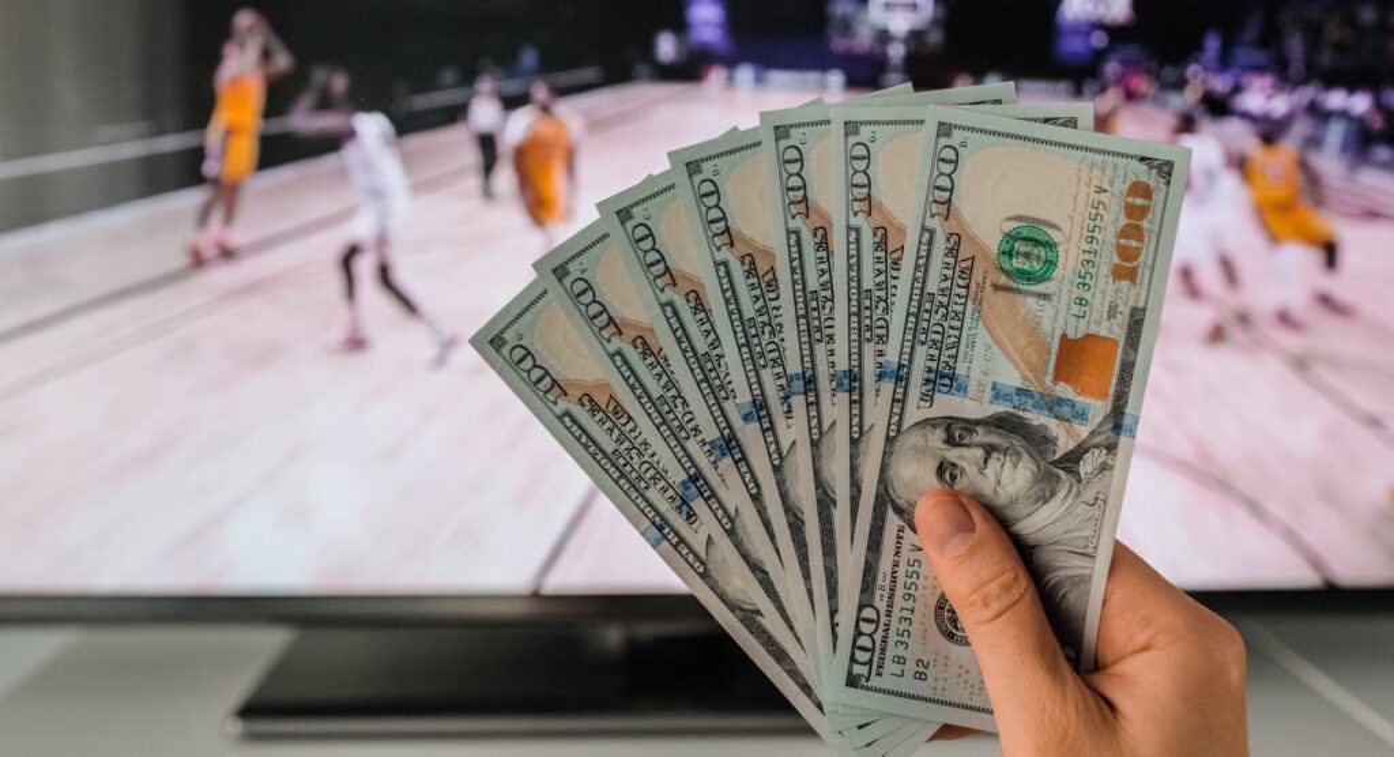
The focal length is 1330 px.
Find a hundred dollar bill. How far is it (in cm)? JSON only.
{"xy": [1006, 388], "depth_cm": 34.2}
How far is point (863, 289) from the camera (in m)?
0.35
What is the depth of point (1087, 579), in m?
0.33
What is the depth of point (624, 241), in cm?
36.0
